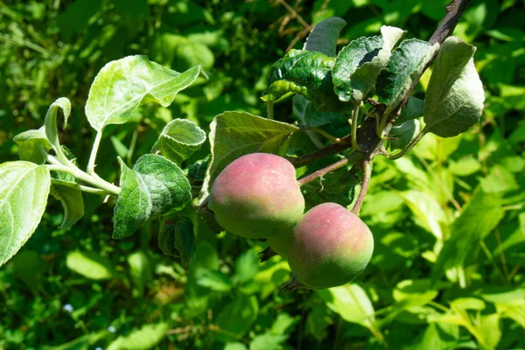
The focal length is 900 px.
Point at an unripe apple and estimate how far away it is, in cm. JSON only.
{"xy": [257, 196], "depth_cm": 39.2}
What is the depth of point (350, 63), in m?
0.42
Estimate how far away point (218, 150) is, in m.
0.44
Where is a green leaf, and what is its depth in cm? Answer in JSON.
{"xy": [132, 88], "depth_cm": 50.0}
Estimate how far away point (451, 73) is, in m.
0.43
